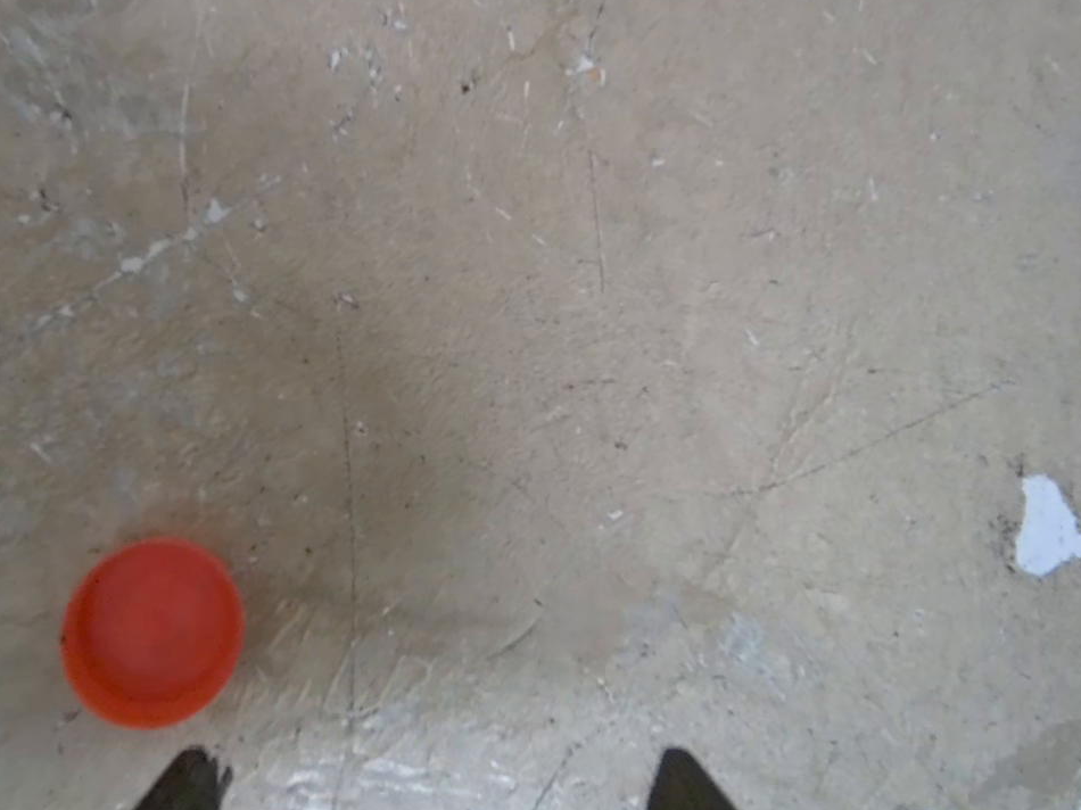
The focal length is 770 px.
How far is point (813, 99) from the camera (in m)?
0.164
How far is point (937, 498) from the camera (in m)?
0.165
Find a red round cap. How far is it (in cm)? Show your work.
Position in the image: (158, 614)
Edges: (123, 548), (181, 720)
Size in pixels = sqrt((181 - 123)^2 + (720 - 548)^2) = 182 px
Actual size: about 2.7 cm
Depth = focal length * actual size / size in pixels = 770 * 2.7 / 182 = 11.4 cm
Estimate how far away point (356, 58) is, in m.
0.139
